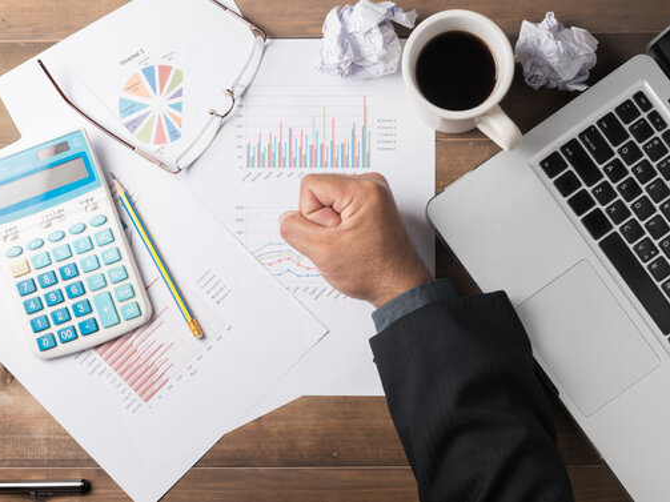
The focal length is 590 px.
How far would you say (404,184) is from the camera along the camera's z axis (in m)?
0.66

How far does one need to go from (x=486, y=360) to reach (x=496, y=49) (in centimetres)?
30

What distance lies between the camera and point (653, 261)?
573 millimetres

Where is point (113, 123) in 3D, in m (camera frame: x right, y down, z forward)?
(-0.25, -0.15, 0.69)

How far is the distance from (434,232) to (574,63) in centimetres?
23

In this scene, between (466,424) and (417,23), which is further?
(417,23)

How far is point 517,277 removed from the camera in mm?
592

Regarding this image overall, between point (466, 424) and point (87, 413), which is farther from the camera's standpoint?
point (87, 413)

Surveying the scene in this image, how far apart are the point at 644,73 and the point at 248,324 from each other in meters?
0.49

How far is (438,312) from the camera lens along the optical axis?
1.82 ft

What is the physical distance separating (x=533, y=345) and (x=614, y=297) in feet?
0.31

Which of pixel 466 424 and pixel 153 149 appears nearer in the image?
pixel 466 424

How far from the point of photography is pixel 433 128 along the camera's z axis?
65 centimetres

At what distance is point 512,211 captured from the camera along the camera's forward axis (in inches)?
23.4

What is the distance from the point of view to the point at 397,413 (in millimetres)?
560

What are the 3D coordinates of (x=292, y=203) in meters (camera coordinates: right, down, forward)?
(-0.05, -0.05, 0.66)

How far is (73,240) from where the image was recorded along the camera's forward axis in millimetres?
661

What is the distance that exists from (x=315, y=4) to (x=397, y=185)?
23 centimetres

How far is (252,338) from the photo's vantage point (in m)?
0.66

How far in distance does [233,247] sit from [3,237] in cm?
25

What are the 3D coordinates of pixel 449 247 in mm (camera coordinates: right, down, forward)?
(117, -4, 600)
